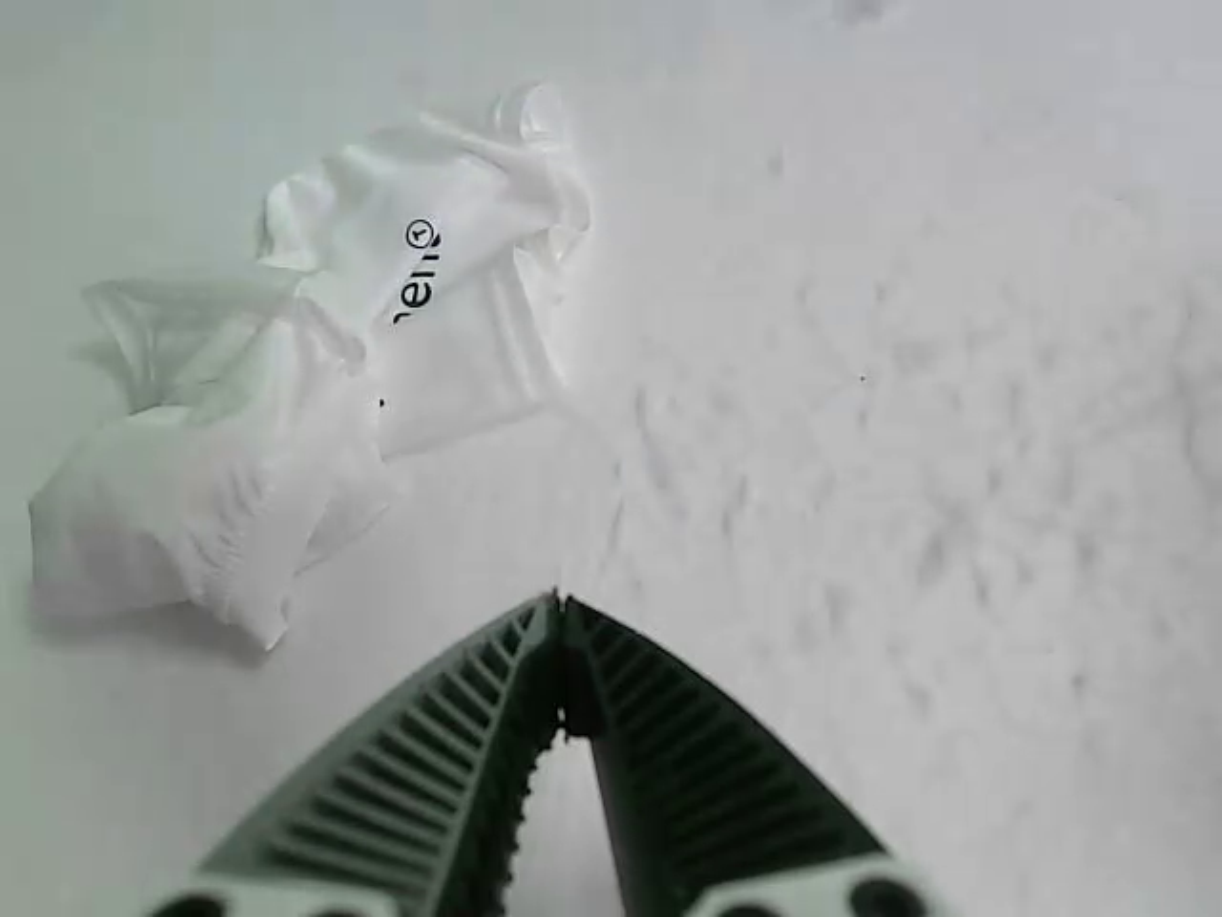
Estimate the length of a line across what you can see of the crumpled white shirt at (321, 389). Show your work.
Actual span ≈ 22.6 cm
Edges: (33, 550), (576, 247)
Span in pixels = sqrt((576 - 33)^2 + (550 - 247)^2) = 622 px
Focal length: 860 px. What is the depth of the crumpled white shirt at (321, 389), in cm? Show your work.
Distance = focal length * actual span / span in pixels = 860 * 22.6 / 622 = 31.2 cm
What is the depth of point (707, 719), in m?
0.103
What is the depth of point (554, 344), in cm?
33.9
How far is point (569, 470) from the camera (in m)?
0.324
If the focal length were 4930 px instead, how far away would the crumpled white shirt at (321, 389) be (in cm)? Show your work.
Distance = focal length * actual span / span in pixels = 4930 * 22.6 / 622 = 179.1 cm
